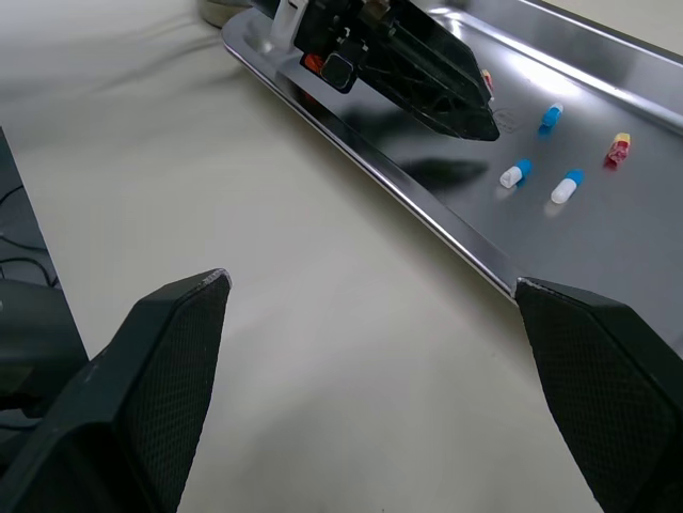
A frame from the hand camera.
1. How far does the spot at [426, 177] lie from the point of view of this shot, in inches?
7.7 in
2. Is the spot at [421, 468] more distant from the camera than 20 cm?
No
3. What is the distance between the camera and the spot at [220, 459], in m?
0.114 m
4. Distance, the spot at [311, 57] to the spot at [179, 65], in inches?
4.3 in
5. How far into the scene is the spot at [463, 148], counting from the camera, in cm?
21.1 cm
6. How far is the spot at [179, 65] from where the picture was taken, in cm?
26.1 cm
